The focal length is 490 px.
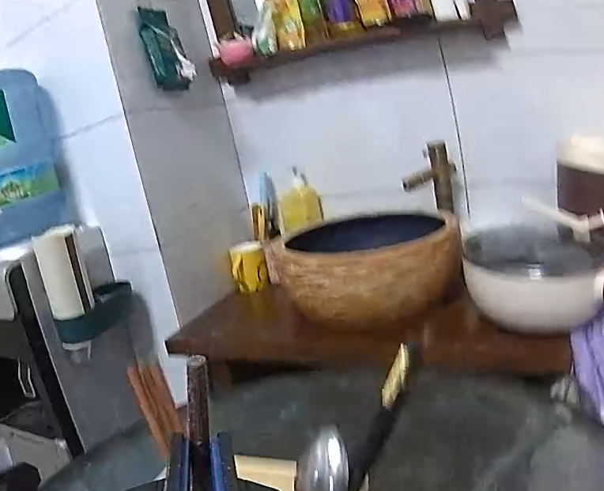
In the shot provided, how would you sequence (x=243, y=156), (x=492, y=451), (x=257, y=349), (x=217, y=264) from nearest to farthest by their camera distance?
(x=492, y=451) → (x=257, y=349) → (x=217, y=264) → (x=243, y=156)

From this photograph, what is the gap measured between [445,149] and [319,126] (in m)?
0.334

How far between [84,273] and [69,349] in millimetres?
175

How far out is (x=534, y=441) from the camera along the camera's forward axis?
49.4cm

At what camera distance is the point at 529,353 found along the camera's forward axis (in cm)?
69.2

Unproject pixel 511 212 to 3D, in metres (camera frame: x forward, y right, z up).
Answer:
(1.091, 0.504, 0.093)

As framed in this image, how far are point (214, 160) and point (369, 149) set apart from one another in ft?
1.277

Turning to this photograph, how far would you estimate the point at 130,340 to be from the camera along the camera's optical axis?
1.109 metres

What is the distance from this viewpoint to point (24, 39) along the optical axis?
3.191 ft

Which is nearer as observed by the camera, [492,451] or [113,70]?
[492,451]

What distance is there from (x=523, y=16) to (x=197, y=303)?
1.029 meters

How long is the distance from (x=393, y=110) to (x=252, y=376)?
700mm

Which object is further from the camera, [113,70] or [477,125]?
[477,125]

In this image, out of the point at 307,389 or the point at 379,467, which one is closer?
the point at 379,467

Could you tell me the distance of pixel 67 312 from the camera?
0.859 m

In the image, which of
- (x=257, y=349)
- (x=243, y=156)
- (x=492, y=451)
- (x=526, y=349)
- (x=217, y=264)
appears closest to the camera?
(x=492, y=451)

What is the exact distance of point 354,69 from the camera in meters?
1.139

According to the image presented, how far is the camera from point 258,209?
1.265 m

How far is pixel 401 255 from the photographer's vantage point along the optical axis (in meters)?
0.807

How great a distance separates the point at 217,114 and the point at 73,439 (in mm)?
888

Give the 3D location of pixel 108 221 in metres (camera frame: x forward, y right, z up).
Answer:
(1.036, -0.431, 0.061)

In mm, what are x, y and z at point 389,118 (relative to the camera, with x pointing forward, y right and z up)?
(1144, 219, 307)

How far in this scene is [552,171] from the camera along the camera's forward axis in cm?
102.5
